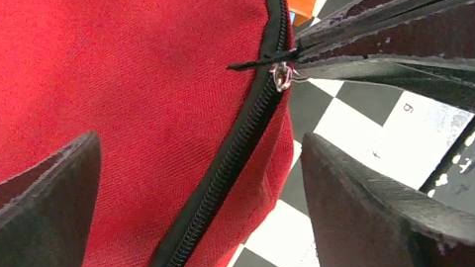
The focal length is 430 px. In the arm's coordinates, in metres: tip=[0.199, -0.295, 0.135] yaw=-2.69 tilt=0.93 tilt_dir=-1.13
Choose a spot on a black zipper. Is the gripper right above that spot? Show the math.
Black zipper: pixel (201, 208)
Where the gripper would land: (200, 140)
Offset right in the picture ≈ 0.000 m
Offset up in the picture ≈ -0.022 m
Picture right, in the arm's axes = (cos(yaw), sin(yaw)) = (cos(-2.69), sin(-2.69)) = (-0.900, -0.436)
Picture up, in the arm's axes = (-sin(yaw), cos(yaw)) = (0.436, -0.900)
Move = offset right · picture right + offset up · picture up = 0.000 · (-0.900, -0.436) + (-0.022) · (0.436, -0.900) = (-0.010, 0.020) m
New position = tip + move = (0.199, -0.295) + (-0.010, 0.020) = (0.189, -0.275) m
Length of the move = √((-0.010)² + 0.020²) = 0.022 m
Lined up (within 0.02 m)? 0.022 ≥ 0.02, so no
